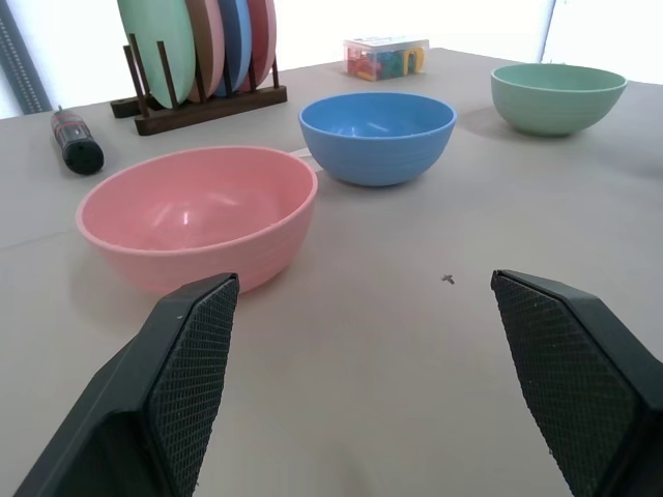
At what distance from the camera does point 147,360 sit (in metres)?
0.063

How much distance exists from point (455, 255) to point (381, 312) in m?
0.077

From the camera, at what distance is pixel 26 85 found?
2.471 ft

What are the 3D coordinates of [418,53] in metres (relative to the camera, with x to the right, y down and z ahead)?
(0.153, -0.353, 0.721)

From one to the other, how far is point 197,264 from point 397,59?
634 mm

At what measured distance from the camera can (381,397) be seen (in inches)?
7.46

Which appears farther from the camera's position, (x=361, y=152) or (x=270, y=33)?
(x=270, y=33)

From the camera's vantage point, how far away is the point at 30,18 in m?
0.722

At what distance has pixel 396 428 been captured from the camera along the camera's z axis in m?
0.176

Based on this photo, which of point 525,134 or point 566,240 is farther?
point 525,134

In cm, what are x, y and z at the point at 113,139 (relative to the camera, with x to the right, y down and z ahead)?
(-27.3, -14.1, 50.6)

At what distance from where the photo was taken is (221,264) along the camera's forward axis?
0.211 meters

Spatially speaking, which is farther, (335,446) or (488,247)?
(488,247)

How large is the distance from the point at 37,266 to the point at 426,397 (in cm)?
28.2

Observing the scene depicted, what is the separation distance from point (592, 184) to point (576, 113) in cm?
10.9

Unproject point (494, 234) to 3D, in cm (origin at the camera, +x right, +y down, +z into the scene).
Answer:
(11.8, -1.3, 29.7)

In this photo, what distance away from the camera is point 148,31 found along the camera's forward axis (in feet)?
1.697

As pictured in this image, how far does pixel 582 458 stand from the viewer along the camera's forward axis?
68mm

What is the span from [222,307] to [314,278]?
0.173m

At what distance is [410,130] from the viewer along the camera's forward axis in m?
0.409

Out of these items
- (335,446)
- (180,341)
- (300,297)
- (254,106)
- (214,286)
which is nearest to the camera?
(180,341)

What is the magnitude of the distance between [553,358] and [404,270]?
7.51 inches

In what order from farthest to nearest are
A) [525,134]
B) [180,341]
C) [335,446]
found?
1. [525,134]
2. [335,446]
3. [180,341]
